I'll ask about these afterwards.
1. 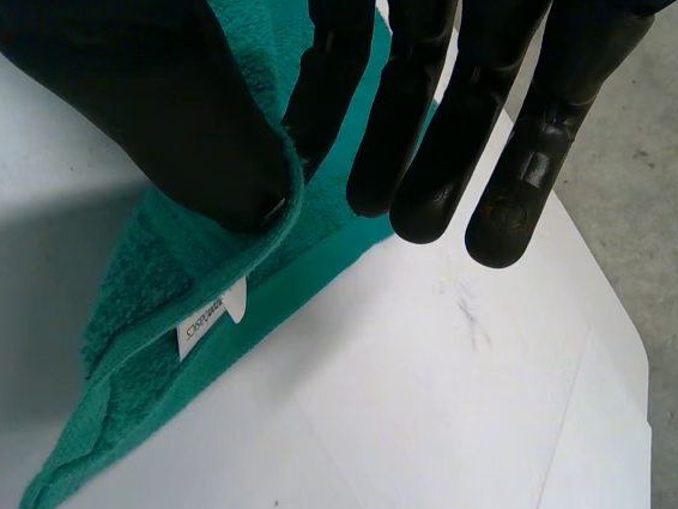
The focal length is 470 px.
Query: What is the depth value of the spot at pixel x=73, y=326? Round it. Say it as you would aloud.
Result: Six inches.
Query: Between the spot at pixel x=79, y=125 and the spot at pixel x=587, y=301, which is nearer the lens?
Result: The spot at pixel x=79, y=125.
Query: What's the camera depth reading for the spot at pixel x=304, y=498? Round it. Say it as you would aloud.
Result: Seven inches.
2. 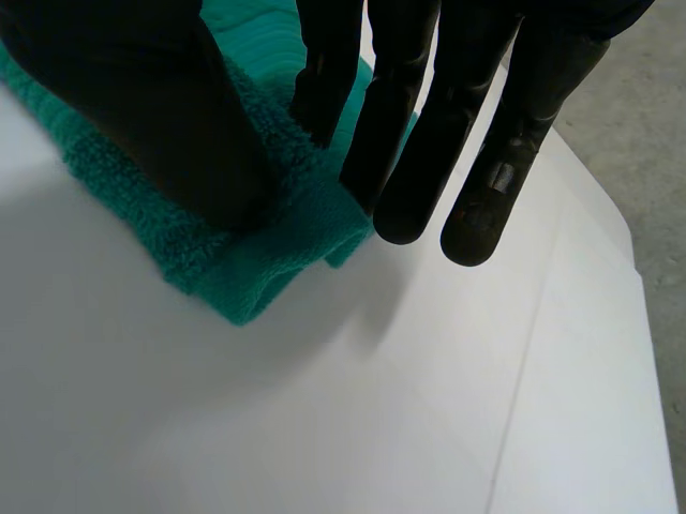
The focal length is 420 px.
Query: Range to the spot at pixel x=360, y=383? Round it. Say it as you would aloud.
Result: Five inches.
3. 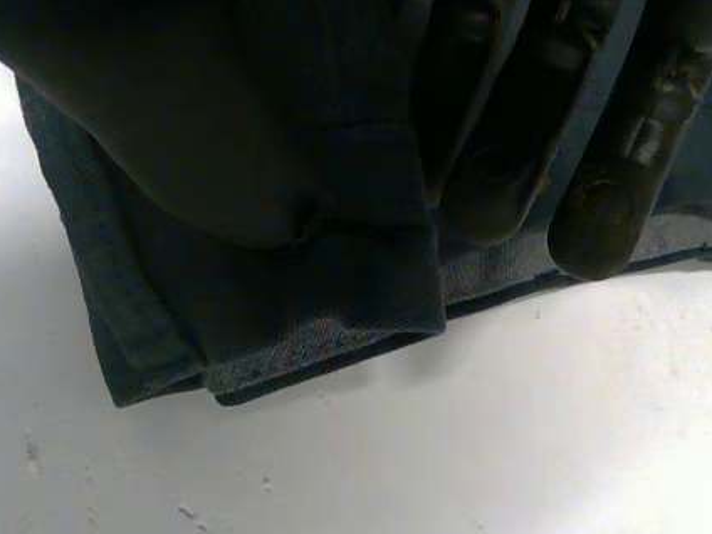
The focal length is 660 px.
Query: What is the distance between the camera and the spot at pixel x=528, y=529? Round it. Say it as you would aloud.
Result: Six inches.
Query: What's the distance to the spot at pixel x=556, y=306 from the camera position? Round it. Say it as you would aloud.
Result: Seven inches.
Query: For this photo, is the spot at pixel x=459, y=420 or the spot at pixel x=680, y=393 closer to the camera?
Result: The spot at pixel x=459, y=420.
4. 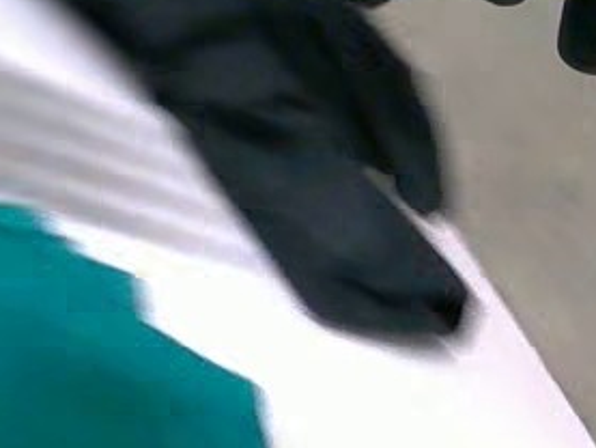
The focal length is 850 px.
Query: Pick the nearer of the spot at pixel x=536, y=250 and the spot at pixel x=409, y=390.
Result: The spot at pixel x=409, y=390.
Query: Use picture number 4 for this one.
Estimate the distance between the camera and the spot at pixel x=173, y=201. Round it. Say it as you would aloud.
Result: Sixteen inches.
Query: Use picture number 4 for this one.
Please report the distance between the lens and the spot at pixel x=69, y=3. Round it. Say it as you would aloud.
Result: Eighteen inches.
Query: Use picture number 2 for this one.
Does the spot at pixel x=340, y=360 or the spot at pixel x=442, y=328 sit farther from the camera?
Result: The spot at pixel x=442, y=328.
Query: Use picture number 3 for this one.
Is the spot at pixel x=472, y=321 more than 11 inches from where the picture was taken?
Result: No.
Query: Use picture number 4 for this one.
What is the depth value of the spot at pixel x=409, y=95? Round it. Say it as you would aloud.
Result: Twenty-two inches.
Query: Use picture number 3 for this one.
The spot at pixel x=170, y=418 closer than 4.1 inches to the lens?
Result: No.
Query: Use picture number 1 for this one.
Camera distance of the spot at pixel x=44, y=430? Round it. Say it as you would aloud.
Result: Five inches.
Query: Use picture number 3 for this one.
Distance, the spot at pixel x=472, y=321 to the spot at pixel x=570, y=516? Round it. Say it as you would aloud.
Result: Two inches.
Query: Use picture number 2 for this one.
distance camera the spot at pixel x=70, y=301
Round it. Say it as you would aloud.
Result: Four inches.
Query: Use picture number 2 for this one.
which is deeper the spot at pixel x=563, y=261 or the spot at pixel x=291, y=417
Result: The spot at pixel x=563, y=261.
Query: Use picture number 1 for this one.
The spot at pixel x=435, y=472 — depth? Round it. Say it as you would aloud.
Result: Nine inches.
